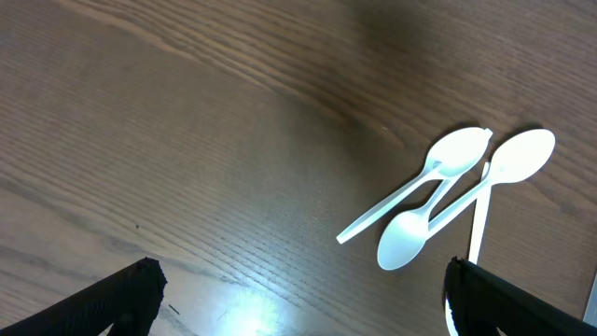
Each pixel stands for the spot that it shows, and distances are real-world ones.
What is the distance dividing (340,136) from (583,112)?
0.237 meters

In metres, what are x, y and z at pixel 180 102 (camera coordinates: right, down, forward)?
(-0.120, -0.066, 0.303)

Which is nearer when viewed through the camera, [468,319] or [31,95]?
[468,319]

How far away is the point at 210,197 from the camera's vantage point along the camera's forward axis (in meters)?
0.297

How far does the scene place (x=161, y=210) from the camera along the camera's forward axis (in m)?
0.297

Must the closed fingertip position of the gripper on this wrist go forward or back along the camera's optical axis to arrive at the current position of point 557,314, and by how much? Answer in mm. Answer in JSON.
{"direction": "back", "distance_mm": 35}

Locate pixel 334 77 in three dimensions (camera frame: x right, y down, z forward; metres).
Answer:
(0.034, -0.090, 0.300)

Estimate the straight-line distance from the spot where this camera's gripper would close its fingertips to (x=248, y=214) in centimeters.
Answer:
20.6

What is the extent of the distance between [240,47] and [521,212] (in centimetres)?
32.0

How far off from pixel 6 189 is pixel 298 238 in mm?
298

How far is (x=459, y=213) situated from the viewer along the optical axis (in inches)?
11.40

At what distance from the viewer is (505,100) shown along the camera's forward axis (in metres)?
0.295

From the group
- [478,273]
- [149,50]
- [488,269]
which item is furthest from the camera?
[149,50]

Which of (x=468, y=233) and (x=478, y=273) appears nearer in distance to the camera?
(x=478, y=273)

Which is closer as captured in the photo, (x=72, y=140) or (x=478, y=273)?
(x=478, y=273)

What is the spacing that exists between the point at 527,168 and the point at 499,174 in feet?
0.086

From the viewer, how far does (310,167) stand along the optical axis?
0.296 metres

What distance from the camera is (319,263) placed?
0.952 feet

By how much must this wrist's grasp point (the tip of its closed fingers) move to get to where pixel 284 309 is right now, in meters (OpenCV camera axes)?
(-0.014, 0.101, 0.194)

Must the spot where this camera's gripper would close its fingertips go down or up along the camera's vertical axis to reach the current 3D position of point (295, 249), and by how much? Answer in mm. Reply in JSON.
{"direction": "down", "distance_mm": 44}

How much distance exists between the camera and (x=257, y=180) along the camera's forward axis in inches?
11.67

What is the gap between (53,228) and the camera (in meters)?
0.298

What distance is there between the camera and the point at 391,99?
0.297 meters

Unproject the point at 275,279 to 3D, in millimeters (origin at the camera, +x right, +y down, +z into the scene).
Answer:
(-24, 107, 291)

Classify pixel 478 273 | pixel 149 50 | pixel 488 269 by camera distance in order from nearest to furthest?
pixel 478 273
pixel 488 269
pixel 149 50

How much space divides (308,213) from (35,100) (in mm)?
301

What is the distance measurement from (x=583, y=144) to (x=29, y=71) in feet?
1.833
